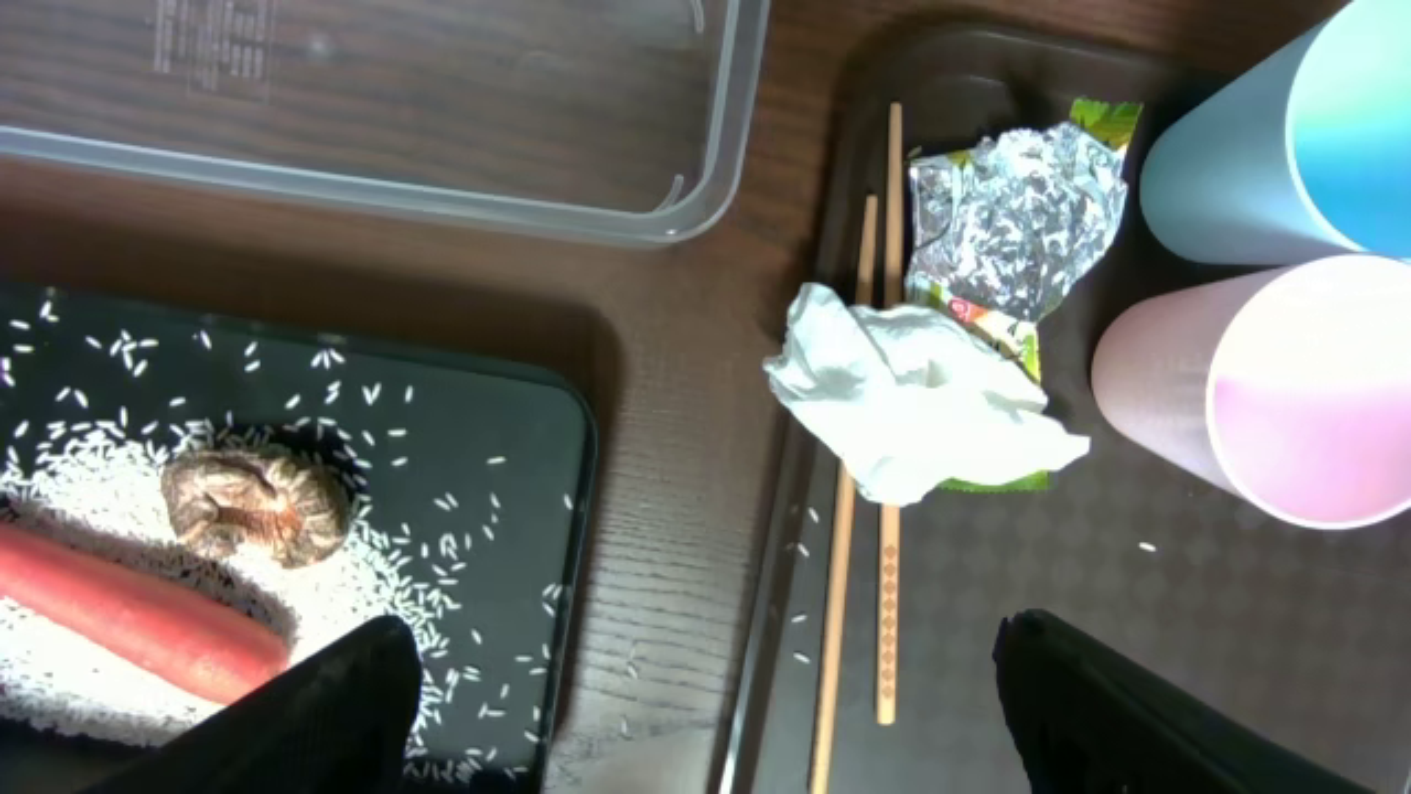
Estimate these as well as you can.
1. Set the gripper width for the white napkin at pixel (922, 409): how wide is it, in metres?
0.063 metres
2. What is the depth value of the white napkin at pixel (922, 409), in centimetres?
24.5 centimetres
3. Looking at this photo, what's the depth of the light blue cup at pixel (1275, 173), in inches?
7.7 inches
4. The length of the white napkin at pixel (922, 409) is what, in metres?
0.098 metres
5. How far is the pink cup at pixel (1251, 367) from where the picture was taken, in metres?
0.239 metres
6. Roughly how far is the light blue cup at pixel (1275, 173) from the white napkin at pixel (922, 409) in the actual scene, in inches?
4.6 inches
